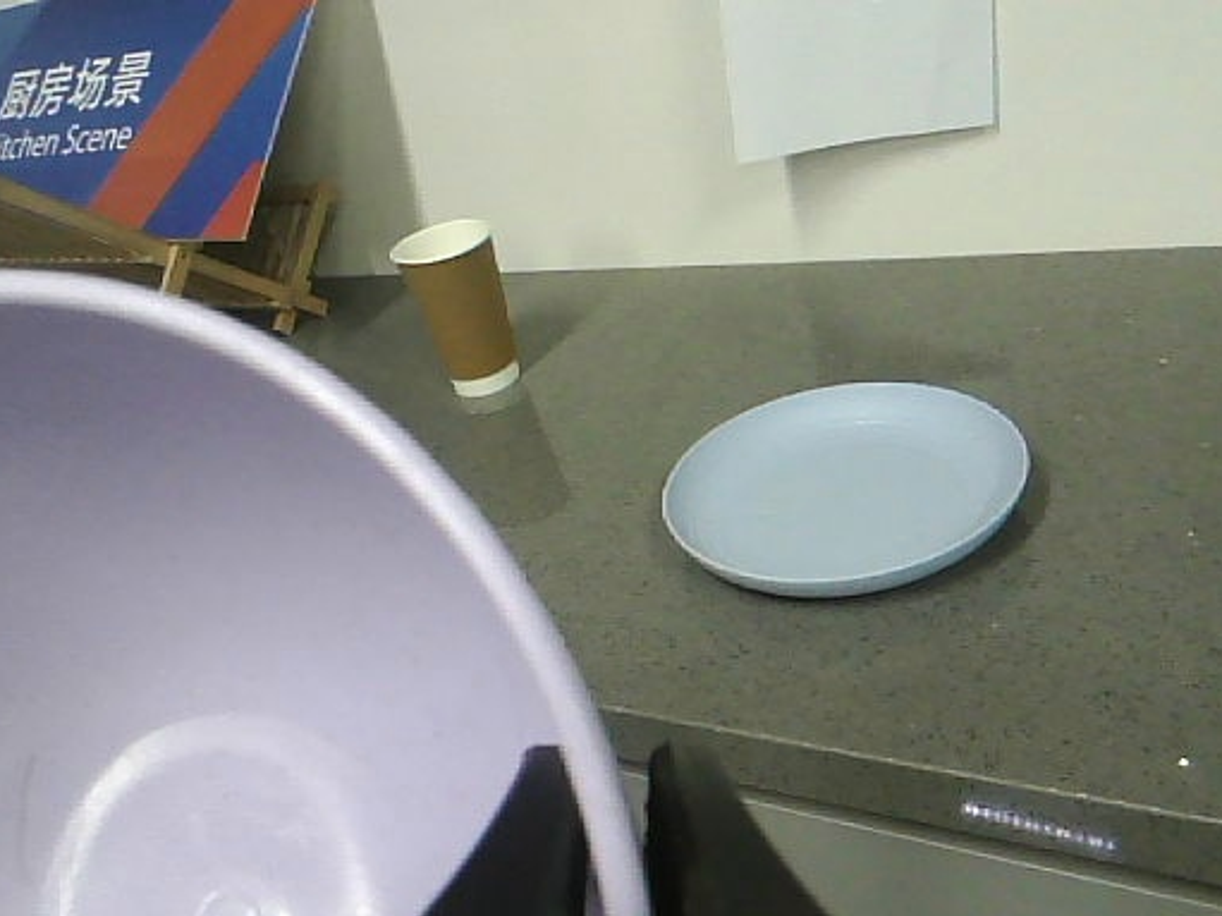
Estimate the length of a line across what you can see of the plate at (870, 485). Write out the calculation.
Real size ≈ 22.2 cm
Edges: (666, 520), (1029, 459)
Apparent size = √((1029 - 666)² + (520 - 459)²) = 368 px
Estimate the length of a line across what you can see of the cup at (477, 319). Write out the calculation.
Real size ≈ 15.1 cm
Edges: (432, 226), (509, 383)
Apparent size = √((509 - 432)² + (383 - 226)²) = 175 px
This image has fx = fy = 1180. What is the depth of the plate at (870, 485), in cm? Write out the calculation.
Depth = focal length · real size / apparent size = 1180 · 22.2 / 368 = 71.2 cm
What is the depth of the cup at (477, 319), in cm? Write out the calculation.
Depth = focal length · real size / apparent size = 1180 · 15.1 / 175 = 101.8 cm
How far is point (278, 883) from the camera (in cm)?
15.9
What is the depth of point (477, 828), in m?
0.148
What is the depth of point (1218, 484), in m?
0.694
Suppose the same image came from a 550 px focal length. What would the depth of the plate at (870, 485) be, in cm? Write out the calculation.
Depth = focal length · real size / apparent size = 550 · 22.2 / 368 = 33.2 cm
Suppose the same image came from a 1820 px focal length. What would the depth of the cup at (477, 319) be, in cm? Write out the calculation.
Depth = focal length · real size / apparent size = 1820 · 15.1 / 175 = 157.0 cm
